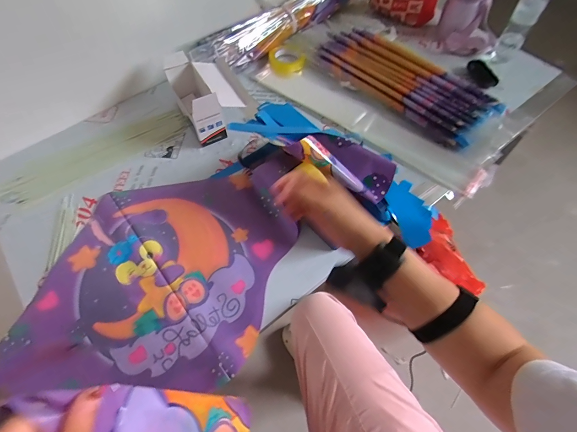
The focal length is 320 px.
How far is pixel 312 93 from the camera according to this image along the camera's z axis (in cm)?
102.8

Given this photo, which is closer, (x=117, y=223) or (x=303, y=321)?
(x=303, y=321)

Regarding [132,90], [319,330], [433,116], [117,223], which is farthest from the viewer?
[132,90]

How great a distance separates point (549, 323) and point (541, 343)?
11.2cm

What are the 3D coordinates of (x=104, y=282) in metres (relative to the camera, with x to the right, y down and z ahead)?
(-0.389, 0.140, 0.682)

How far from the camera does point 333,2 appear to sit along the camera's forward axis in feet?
3.652

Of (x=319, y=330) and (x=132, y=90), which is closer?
(x=319, y=330)

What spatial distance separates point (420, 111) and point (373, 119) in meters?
0.125

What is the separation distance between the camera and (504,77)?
147.6cm

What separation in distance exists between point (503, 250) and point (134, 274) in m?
1.316

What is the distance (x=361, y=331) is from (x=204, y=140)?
0.601 meters

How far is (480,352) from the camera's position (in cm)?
35.3

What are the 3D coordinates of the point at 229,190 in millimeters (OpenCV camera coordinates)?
(-146, -63, 796)

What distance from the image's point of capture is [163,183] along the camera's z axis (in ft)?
2.685

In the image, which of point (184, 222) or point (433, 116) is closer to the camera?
point (184, 222)

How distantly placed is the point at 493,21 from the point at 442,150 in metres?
0.561

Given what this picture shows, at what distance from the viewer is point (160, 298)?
656mm

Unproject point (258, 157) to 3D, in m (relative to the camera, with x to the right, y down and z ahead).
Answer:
(-0.078, -0.152, 0.844)

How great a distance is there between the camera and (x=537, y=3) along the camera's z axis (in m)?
1.169

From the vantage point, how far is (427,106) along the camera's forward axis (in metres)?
0.877

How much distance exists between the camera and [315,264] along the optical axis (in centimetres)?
70.0

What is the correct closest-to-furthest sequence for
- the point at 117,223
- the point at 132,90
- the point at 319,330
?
the point at 319,330 < the point at 117,223 < the point at 132,90

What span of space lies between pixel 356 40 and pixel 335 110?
248mm
